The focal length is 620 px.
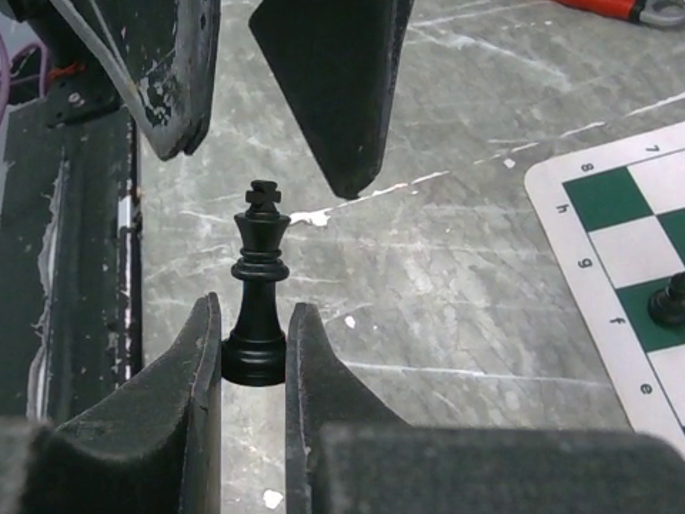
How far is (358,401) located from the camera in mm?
87

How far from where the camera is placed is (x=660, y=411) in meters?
0.306

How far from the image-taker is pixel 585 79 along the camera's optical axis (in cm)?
41.9

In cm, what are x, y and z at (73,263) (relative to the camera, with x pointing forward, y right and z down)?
(44.2, -19.9, 0.5)

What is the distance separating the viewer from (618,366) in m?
0.321

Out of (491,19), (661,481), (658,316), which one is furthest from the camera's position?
(491,19)

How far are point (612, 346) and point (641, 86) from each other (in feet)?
0.592

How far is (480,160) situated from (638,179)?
0.091 m

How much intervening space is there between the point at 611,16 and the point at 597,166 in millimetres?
131

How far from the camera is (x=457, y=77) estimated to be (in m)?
0.447

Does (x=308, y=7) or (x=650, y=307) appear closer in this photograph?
(x=308, y=7)

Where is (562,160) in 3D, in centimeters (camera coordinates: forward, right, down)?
(39.0, 13.3, -5.9)

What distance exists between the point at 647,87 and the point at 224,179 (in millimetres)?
286

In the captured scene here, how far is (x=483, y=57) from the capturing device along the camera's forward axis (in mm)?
451

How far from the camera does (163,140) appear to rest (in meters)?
0.124

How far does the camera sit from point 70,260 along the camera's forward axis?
0.444 metres

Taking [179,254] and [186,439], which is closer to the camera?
[186,439]

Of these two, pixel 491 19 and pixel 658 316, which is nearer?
pixel 658 316

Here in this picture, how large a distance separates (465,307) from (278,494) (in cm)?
14.4

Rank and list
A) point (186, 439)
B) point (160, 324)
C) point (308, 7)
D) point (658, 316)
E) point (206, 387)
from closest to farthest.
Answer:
point (186, 439), point (206, 387), point (308, 7), point (658, 316), point (160, 324)

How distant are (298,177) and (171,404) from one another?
0.360 metres

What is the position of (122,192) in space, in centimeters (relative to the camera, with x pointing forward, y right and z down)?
(46.9, -17.3, -5.1)

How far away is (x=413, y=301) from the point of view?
14.41 inches
